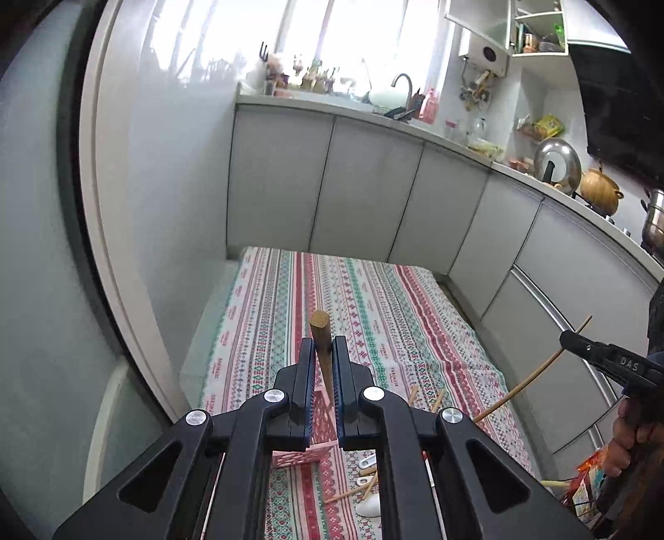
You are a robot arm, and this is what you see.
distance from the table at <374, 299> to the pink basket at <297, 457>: 18 in
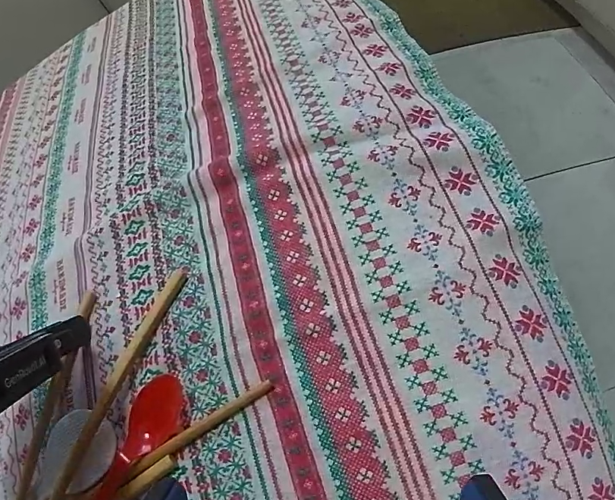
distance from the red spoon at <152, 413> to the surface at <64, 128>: 13 in
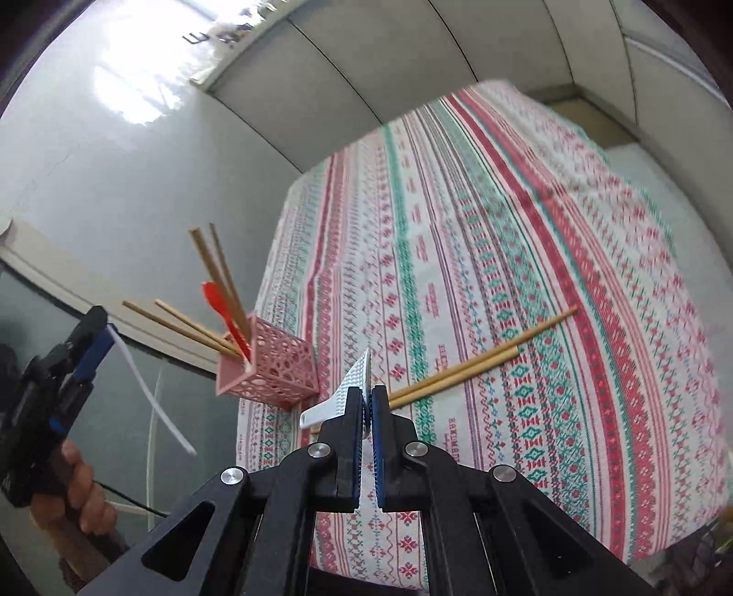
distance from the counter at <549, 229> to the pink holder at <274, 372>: 13 in
